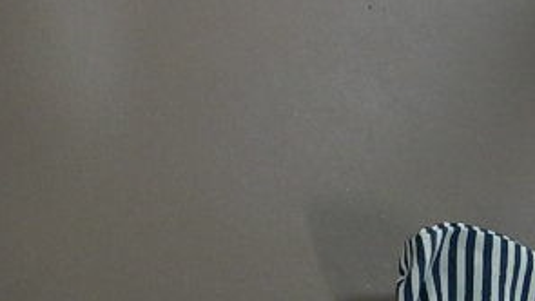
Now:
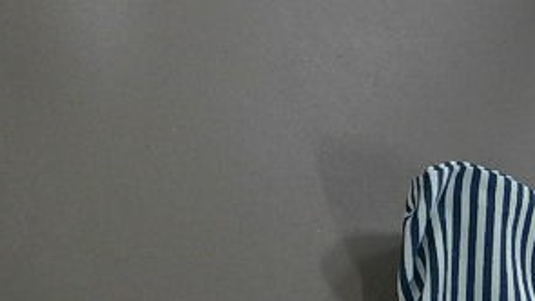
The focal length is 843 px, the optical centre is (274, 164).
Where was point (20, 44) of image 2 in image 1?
[2, 108]
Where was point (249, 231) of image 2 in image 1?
[237, 297]
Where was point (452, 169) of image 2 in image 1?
[446, 231]
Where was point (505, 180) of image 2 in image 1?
[501, 241]
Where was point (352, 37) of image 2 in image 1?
[344, 90]
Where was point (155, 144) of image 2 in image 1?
[139, 208]
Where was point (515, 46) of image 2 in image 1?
[513, 95]
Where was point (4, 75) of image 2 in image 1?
out of view
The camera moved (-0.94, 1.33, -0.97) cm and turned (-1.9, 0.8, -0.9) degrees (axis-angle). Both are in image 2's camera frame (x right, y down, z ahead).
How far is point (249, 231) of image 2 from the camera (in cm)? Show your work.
Match in image 1: (237, 297)
Lens distortion: small
With the camera's turn undone = (237, 297) rotated by (1.9, -0.8, 0.9) degrees = (224, 268)
Disparity in y = 268 − 231 = 37 px
Pixels from centre = 268 − 164 = 104 px
Depth = (focal length × move down − pixels from centre × move ahead) ÷ disparity = (843 × 1.33 − 104 × (-0.97)) ÷ 37 = (1121.19 − (-100.88)) ÷ 37 = 1222.07 ÷ 37 = 33.0 cm
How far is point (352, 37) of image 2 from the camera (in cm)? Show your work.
Match in image 1: (344, 90)
Lens distortion: small
With the camera's turn undone = (344, 90) rotated by (1.9, -0.8, 0.9) degrees = (334, 63)
Disparity in y = 63 − 37 = 26 px
Pixels from centre = 63 − 164 = -101 px
Depth = (focal length × move down − pixels from centre × move ahead) ÷ disparity = (843 × 1.33 − (-101) × (-0.97)) ÷ 26 = (1121.19 − 97.97) ÷ 26 = 1023.22 ÷ 26 = 39.4 cm
